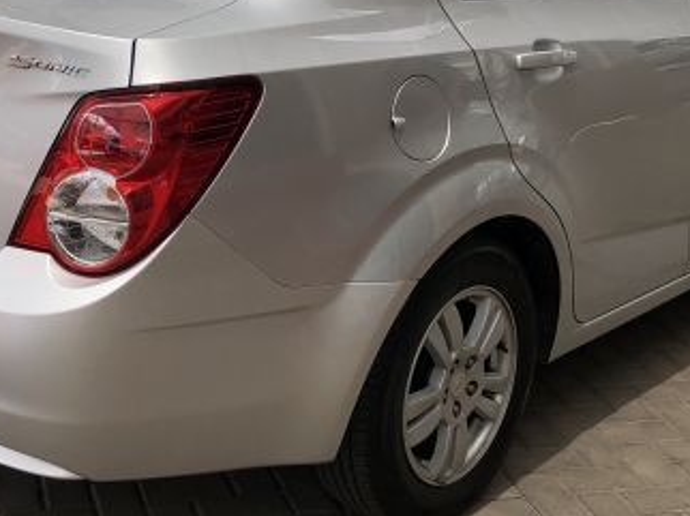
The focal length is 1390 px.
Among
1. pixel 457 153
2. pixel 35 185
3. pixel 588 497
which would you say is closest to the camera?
pixel 35 185

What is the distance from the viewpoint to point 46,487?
3.36 meters

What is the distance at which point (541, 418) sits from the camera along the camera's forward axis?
392 cm

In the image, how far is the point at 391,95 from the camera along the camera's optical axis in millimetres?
2799

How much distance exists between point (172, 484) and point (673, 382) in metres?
1.59

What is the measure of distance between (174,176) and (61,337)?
0.36 metres

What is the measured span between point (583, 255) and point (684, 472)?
24.7 inches

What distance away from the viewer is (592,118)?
3393mm

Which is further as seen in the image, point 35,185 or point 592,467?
point 592,467

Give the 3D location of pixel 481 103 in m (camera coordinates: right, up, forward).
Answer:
(0.29, 0.34, 3.03)

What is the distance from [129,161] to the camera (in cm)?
246

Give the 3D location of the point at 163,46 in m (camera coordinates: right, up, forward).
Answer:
(-0.33, 0.39, 2.48)

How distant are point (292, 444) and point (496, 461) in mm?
760

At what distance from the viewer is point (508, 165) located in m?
3.12

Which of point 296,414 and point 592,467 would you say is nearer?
point 296,414

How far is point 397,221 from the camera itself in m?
2.83

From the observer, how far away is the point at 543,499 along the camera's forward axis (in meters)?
3.49

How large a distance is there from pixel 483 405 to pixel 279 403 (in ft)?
2.38

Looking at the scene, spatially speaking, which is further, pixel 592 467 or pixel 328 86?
pixel 592 467

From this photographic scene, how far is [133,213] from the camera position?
8.11 feet

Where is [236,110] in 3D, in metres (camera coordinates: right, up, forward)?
(-0.20, 0.27, 2.53)

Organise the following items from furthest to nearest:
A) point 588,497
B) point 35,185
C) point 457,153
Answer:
point 588,497, point 457,153, point 35,185

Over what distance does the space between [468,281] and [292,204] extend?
0.62 m
